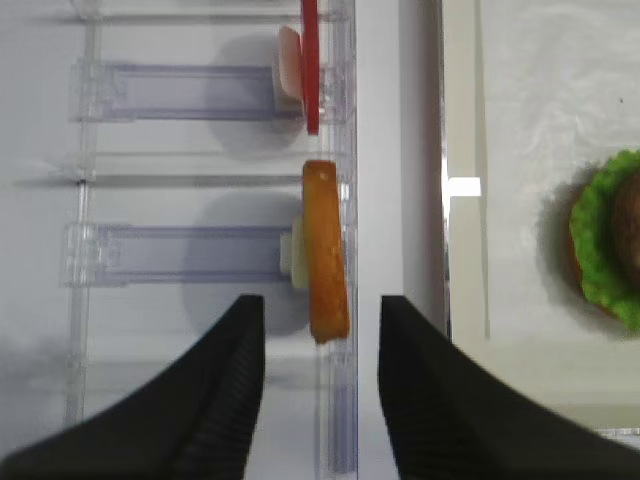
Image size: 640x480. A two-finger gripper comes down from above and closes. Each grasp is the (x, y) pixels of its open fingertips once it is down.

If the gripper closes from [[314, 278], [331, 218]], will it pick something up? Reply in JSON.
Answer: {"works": false, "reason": "too_narrow"}

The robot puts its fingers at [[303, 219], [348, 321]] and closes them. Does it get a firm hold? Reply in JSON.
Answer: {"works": false, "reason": "too_narrow"}

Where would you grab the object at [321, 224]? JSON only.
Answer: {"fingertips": [[284, 255], [362, 249]]}

